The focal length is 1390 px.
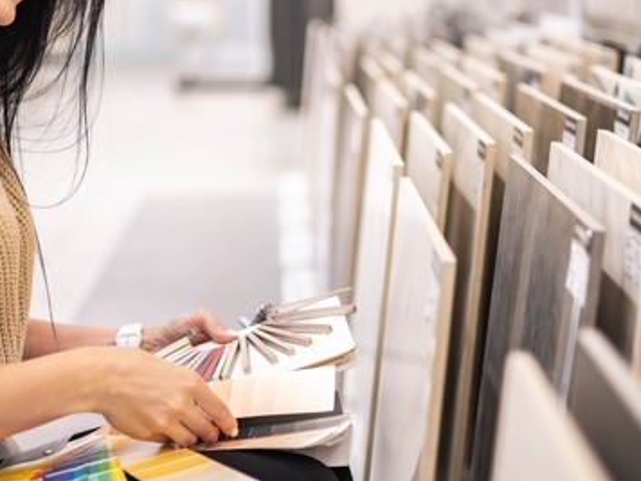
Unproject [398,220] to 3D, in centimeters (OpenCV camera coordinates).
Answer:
(12, -3, 215)

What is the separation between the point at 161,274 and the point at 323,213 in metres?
0.82

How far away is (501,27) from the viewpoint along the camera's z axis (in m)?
5.03

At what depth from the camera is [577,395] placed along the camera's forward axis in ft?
3.58

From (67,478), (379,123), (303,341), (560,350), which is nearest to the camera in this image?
(560,350)

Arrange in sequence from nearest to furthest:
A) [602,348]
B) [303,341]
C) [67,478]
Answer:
[602,348] < [67,478] < [303,341]

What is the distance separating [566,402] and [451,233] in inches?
35.7

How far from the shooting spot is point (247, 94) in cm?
1277

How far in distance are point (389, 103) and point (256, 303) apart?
6.01ft

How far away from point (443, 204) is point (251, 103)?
995 cm

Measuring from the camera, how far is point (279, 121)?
1055 centimetres

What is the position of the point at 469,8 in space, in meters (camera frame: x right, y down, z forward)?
(0.74, -1.16, 6.88)

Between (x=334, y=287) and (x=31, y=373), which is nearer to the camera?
(x=31, y=373)

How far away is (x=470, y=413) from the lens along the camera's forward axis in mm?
2027

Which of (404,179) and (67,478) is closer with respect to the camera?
(67,478)

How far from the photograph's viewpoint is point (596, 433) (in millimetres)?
994

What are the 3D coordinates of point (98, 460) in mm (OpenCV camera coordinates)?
(-286, 283, 1803)

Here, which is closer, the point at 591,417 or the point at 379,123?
the point at 591,417

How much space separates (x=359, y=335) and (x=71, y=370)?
43.5 inches

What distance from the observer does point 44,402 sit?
1632 mm

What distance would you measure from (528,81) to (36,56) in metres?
1.32

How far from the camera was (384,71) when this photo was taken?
3.93 m

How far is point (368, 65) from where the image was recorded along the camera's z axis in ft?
13.4
